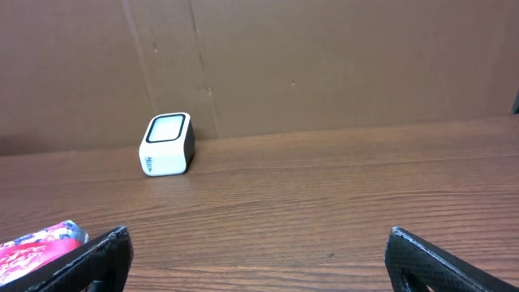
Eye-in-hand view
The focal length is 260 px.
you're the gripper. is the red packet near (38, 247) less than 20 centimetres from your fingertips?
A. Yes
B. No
B. No

